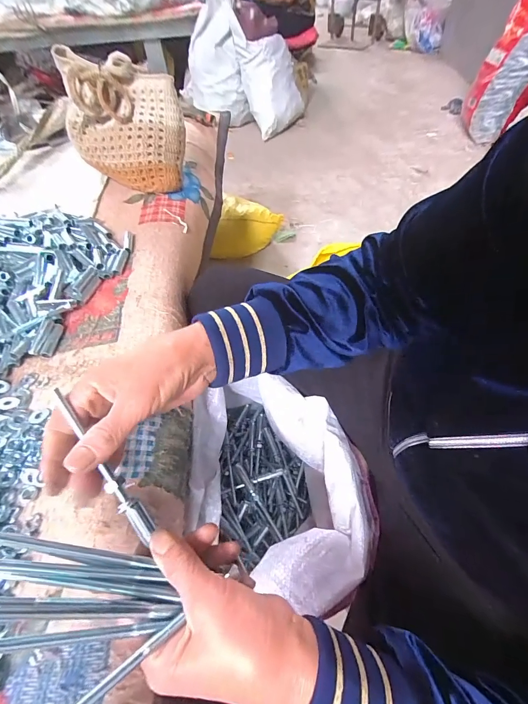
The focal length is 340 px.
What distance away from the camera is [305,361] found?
12.05 inches

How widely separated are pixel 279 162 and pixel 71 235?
145.9 cm

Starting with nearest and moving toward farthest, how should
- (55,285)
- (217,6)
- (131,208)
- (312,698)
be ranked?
(312,698)
(55,285)
(131,208)
(217,6)

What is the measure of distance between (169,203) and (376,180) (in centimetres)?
133.2

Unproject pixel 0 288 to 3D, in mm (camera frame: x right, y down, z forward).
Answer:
(-336, -81, 428)

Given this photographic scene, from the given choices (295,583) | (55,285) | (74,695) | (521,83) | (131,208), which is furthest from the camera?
(521,83)

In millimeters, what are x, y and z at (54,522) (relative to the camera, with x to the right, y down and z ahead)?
(-176, 143, 281)

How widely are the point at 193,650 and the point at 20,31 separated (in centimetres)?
261.0

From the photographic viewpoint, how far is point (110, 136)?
528mm

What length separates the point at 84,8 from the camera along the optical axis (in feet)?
5.703

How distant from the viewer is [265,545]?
489mm

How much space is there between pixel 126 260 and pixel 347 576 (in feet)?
1.503

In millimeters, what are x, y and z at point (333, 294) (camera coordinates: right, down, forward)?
(63, -52, 304)

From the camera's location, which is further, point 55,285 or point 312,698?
point 55,285

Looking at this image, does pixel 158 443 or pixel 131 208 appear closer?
pixel 158 443

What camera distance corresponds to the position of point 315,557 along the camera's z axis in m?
0.324

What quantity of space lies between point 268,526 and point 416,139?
2161 mm

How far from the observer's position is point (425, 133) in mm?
1908

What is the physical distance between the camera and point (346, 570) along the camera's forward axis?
307mm

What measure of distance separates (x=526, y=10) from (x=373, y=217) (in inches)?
51.07

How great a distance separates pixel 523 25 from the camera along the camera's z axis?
5.181 feet

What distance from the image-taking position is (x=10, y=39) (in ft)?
5.622

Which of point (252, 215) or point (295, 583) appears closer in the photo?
point (295, 583)
